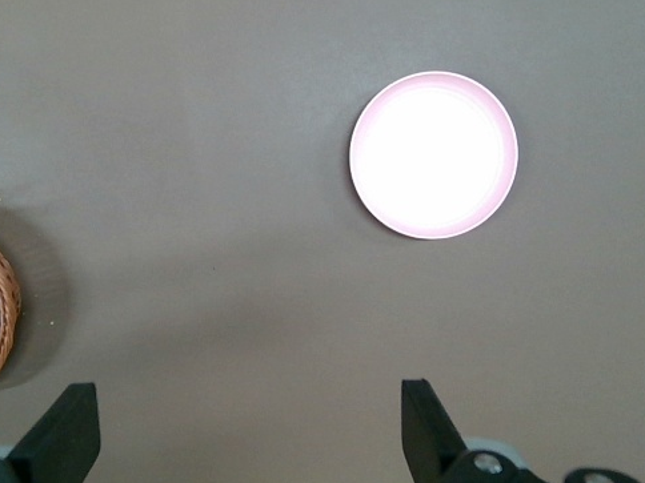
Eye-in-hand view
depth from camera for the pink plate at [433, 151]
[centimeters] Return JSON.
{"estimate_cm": 61.5}

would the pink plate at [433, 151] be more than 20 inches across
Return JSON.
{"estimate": false}

